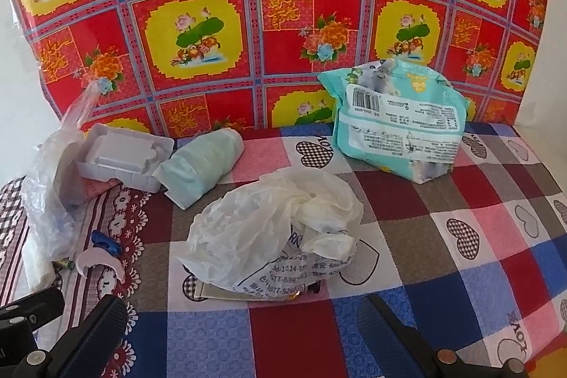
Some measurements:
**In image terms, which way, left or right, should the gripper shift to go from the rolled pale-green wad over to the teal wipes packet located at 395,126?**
right

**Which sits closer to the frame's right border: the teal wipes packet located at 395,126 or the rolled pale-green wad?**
the teal wipes packet

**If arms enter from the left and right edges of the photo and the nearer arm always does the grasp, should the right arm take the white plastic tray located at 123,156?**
no

